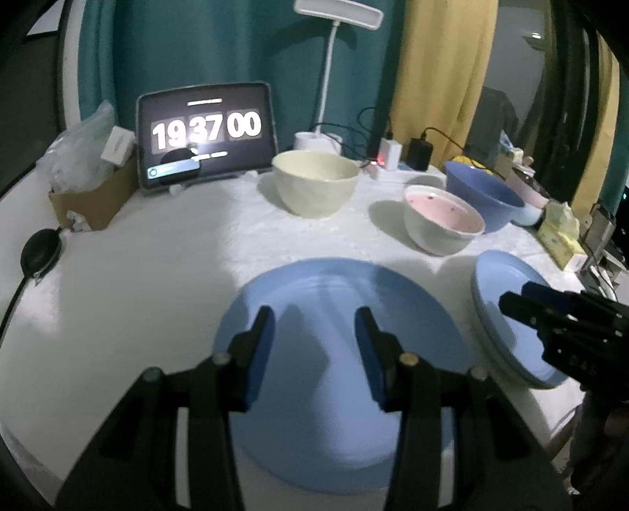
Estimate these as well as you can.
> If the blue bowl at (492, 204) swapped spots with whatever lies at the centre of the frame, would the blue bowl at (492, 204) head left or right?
left
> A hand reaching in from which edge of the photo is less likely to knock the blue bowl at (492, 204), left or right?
left
